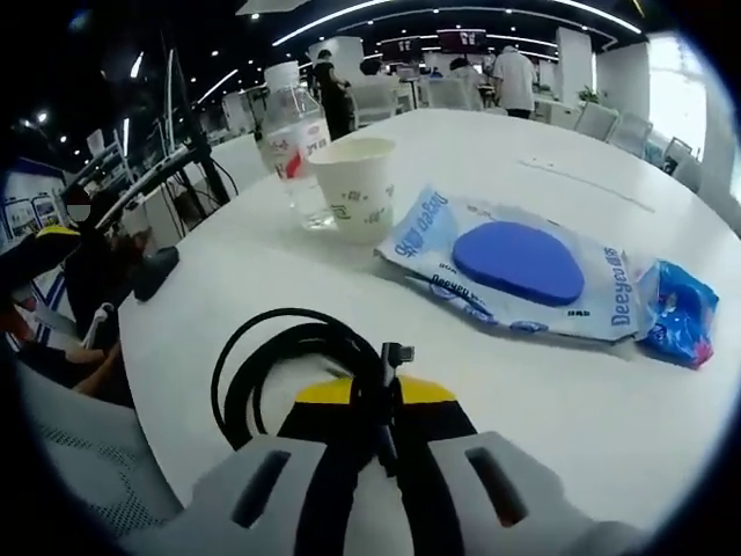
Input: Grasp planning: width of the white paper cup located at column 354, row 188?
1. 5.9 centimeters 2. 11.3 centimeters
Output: 1.
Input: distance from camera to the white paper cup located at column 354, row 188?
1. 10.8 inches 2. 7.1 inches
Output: 2.
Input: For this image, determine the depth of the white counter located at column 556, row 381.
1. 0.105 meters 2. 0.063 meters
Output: 1.
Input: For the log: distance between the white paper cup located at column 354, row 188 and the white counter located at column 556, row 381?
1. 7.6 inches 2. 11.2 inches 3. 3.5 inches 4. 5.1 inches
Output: 1.
